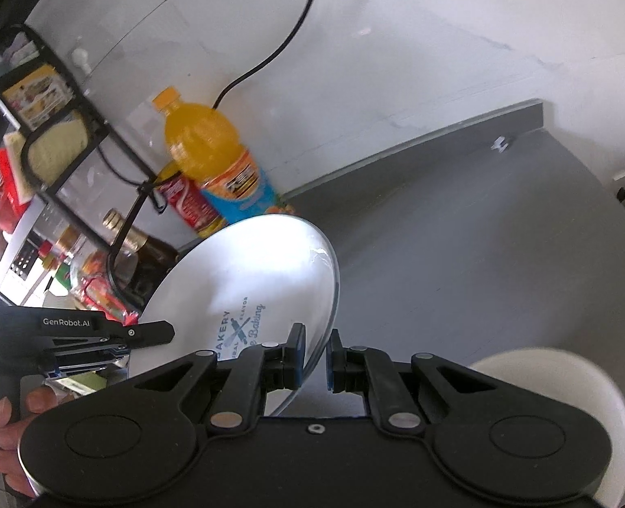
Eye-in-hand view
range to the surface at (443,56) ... 12.1 inches.
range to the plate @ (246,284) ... 8.0 inches.
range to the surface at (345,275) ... 14.9 inches.
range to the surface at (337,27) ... 11.3 inches.
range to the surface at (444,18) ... 10.5 inches.
